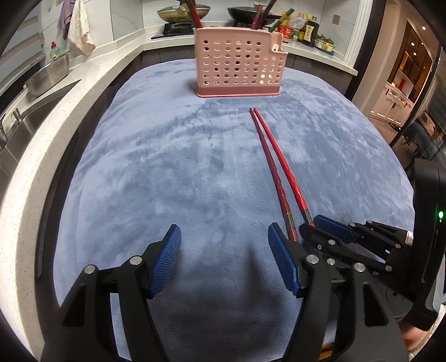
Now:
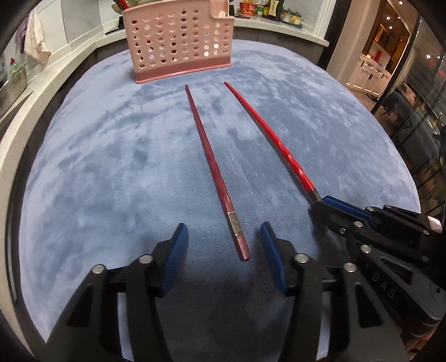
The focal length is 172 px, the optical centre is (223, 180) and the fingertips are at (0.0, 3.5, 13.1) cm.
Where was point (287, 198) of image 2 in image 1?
[323, 209]
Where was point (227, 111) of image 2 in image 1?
[282, 137]
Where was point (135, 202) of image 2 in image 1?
[215, 198]
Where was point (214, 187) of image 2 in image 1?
[276, 195]
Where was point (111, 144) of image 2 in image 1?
[188, 148]
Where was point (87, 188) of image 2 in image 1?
[166, 181]
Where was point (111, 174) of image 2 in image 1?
[190, 173]
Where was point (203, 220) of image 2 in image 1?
[268, 217]
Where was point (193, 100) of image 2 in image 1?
[258, 124]
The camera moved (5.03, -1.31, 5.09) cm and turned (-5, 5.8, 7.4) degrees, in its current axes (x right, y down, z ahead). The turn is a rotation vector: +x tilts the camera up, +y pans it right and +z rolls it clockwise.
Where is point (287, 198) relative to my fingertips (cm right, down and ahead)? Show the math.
Match in image 1: (323, 209)
Lens distortion: too large to triangulate
Depth by eye: about 14.9 cm
Right of the camera: about 5.9 cm
Down from the camera: about 1.6 cm
From the fingertips = (right, down, depth) - fingertips = (5.9, 1.6, 14.9) - (0.0, 3.5, 13.1) = (5.9, -1.9, 1.8) cm
Between the fingers? no
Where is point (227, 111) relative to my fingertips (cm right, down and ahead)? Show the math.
Match in image 1: (282, 137)
Lens distortion: too large to triangulate
Depth by eye: about 20.0 cm
Right of the camera: about 0.5 cm
Down from the camera: about -8.5 cm
From the fingertips = (right, down, depth) - fingertips = (0.5, -8.5, 20.0) - (0.0, 3.5, 13.1) = (0.5, -12.0, 6.9) cm
Between the fingers? no
